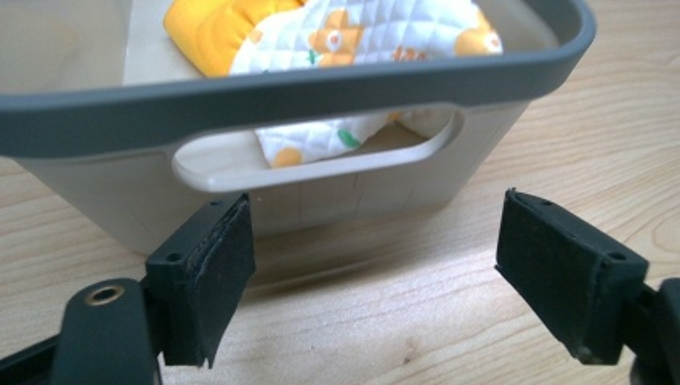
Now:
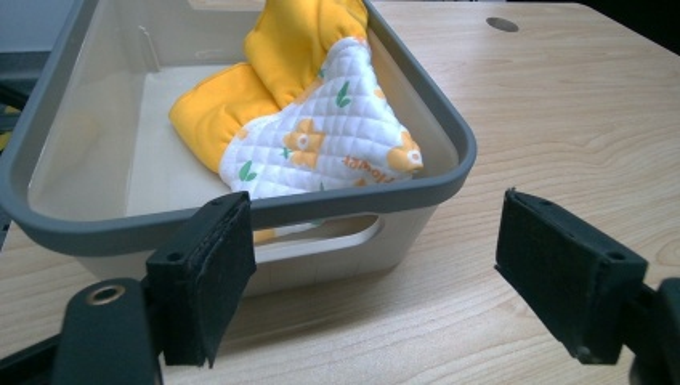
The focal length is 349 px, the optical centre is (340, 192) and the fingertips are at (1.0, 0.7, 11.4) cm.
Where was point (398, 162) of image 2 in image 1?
[470, 51]
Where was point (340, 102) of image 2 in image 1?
out of view
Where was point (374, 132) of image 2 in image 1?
[437, 9]
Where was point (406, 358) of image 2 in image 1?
[472, 309]
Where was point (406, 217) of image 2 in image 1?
[490, 118]
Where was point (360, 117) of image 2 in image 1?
out of view
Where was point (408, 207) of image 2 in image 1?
[498, 99]
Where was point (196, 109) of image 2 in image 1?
[196, 12]
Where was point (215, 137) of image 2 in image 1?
[222, 42]
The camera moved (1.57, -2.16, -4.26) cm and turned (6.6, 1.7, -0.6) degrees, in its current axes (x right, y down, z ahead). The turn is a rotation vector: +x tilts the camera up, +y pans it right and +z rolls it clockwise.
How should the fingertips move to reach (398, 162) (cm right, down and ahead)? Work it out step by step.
Match in image 1: (470, 51)
Lens distortion: small
With the camera's turn undone = (470, 51) rotated by (-6.6, -1.7, 0.6) degrees = (455, 98)
Parallax in y = 98 - 162 = -64 px
Pixels from centre = 98 - 192 = -94 px
Depth = (focal length × move down - pixels from centre × move ahead) / parallax = (349 × (-2.16) - (-94) × (-4.26)) / (-64) = (-753.84 - 400.44) / (-64) = -1154.28 / (-64) = 18.0 cm
Right of the camera = (x - centre x) × depth / focal length = (398 - 340) × 18.0 / 349 = 3.0 cm
Down from the camera = (y - centre y) × depth / focal length = (162 - 192) × 18.0 / 349 = -1.5 cm
From the fingertips = (right, down, depth) - fingertips = (3.0, -1.5, 18.0) - (1.0, 0.7, 11.4) = (2.0, -2.2, 6.6) cm
Between the fingers? no
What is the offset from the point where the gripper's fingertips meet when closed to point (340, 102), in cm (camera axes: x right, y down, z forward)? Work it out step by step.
Match in image 1: out of view, so can't triangulate
Estimated depth ≈ 19.7 cm
Right of the camera = (x - centre x) × depth / focal length = (340 - 340) × 19.7 / 349 = 0.0 cm
Down from the camera = (y - centre y) × depth / focal length = (102 - 192) × 19.7 / 349 = -5.1 cm
From the fingertips = (right, down, depth) - fingertips = (0.0, -5.1, 19.7) - (1.0, 0.7, 11.4) = (-1.0, -5.8, 8.3) cm
Between the fingers? no
